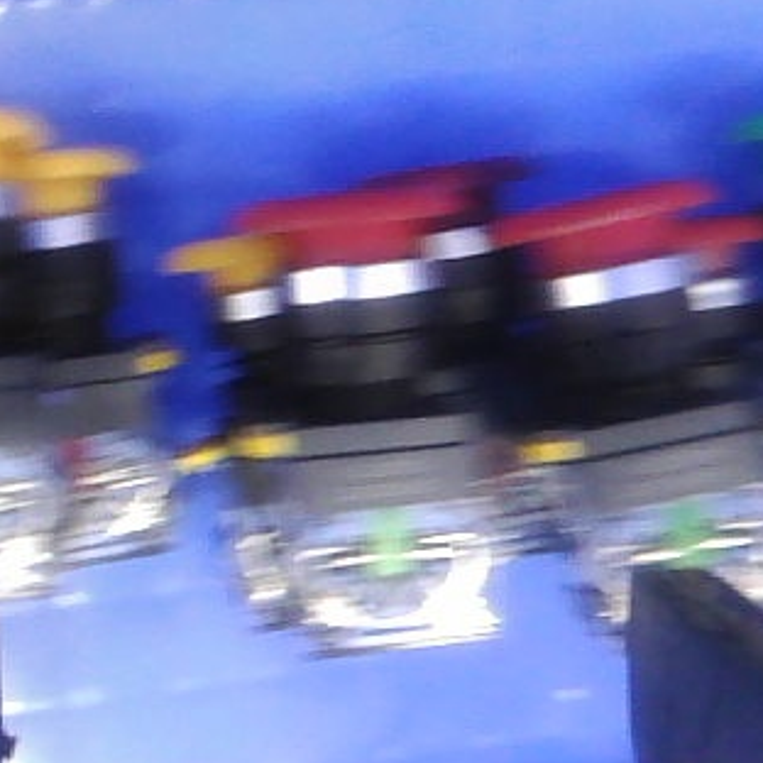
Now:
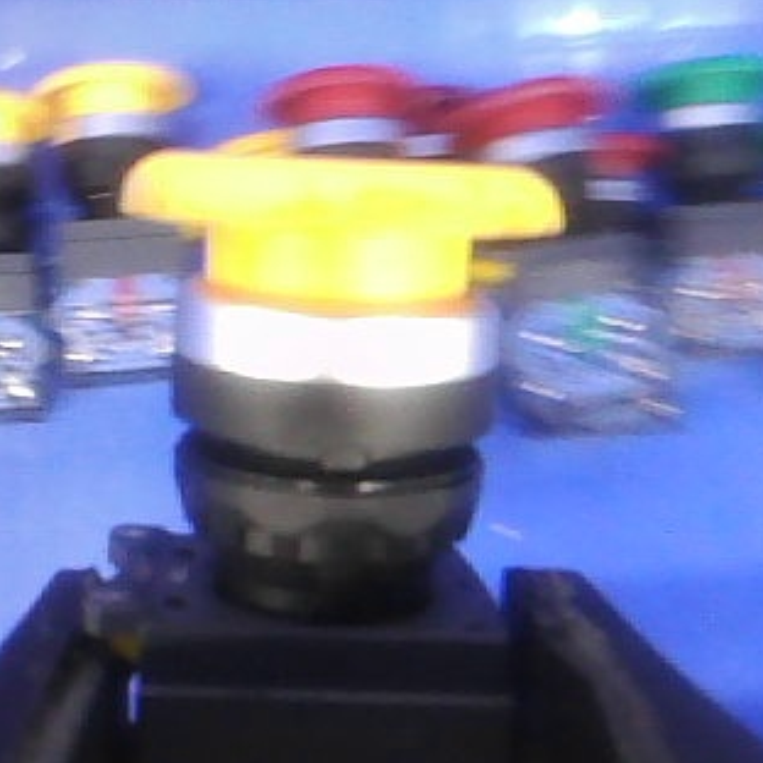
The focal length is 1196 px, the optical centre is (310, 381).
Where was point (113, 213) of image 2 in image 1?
[43, 353]
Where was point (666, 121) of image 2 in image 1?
out of view
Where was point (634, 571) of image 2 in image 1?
hidden
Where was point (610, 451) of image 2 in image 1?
hidden
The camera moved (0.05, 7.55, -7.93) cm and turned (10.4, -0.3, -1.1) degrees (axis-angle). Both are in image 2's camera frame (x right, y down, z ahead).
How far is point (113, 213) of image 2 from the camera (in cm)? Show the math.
In image 1: (43, 353)
Lens distortion: small
Without the rotation = (43, 353) rotated by (-10.4, 0.3, 1.1) degrees = (45, 566)
Disparity in y = 566 − 213 = 353 px
Pixels from centre = 566 − 381 = 185 px
Depth = (focal length × move down − pixels from centre × move ahead) / disparity = (1196 × 7.55 − 185 × (-7.93)) / 353 = (9029.8 − (-1467.05)) / 353 = 10496.85 / 353 = 29.7 cm
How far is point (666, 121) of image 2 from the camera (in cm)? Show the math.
In image 1: out of view, so can't triangulate
Estimated depth ≈ 31.7 cm
